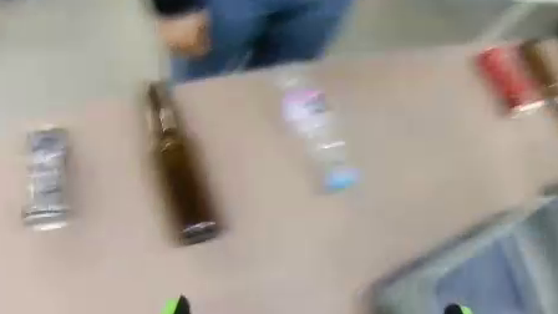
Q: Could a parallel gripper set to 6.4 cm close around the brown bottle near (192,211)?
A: yes
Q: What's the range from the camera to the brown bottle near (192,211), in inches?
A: 18.5 in, roughly.
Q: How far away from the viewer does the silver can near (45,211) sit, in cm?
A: 45.3 cm.
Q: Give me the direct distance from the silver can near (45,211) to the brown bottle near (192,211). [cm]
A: Somewhere around 16.9 cm.
